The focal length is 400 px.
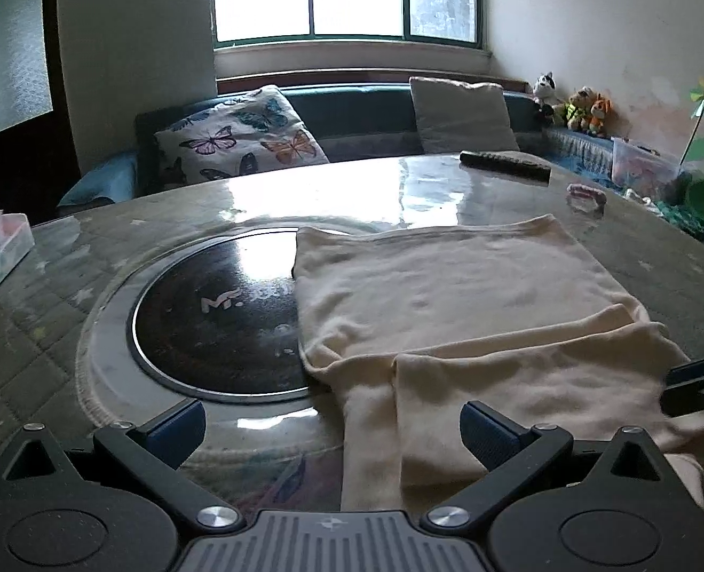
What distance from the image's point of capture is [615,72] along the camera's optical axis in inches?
64.29

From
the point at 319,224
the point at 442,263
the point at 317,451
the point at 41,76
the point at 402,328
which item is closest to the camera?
the point at 317,451

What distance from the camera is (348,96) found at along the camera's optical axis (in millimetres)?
1768

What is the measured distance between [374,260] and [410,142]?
1.761 m

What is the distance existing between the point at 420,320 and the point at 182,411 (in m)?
0.183

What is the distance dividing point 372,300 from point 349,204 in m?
0.210

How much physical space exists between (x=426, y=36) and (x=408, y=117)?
1195mm

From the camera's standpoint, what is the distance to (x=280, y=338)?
268 mm

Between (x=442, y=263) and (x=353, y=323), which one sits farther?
(x=442, y=263)

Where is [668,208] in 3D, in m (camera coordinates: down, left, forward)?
(-0.347, -1.331, 1.259)

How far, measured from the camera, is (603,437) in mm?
165

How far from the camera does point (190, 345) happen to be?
0.858 ft

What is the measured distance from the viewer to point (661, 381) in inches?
7.66

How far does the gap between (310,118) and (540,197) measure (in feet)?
4.817

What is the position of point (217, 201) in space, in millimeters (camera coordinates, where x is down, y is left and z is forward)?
(-112, 175, 494)

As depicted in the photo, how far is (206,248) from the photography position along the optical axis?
15.16 inches

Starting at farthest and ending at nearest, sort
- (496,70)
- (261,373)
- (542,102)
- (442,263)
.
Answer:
(496,70) > (542,102) > (442,263) > (261,373)

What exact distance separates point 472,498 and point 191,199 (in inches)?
20.99

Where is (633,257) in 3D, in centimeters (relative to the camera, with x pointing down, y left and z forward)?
(-3.6, -31.9, 36.8)

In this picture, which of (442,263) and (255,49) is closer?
(442,263)

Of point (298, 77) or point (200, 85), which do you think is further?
point (298, 77)

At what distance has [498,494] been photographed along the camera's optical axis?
0.210ft

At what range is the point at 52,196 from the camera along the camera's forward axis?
1.677m
